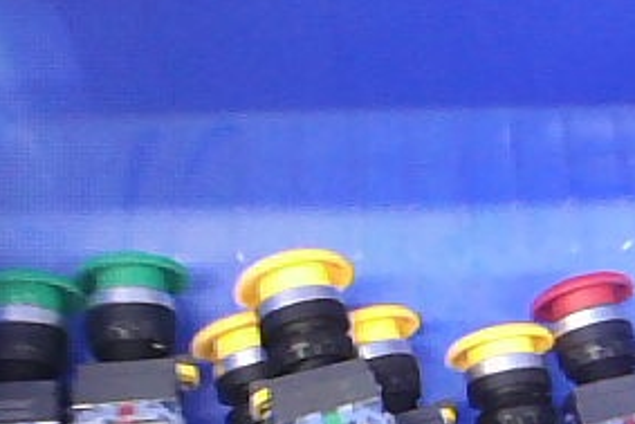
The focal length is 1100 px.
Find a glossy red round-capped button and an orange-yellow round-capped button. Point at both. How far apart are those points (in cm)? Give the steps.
Glossy red round-capped button: pixel (604, 288), depth: about 38.2 cm
Orange-yellow round-capped button: pixel (295, 268), depth: about 34.7 cm
Difference in the image plane: about 10.2 cm
Depth difference = 38.2 - 34.7 = 3.5 cm
Straight-line distance = sqrt(difference in the image plane^2 + depth difference^2) = sqrt(10.2^2 + 3.5^2) = 10.8 cm
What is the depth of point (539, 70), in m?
0.425
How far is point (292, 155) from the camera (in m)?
0.430
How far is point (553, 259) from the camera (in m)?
0.418
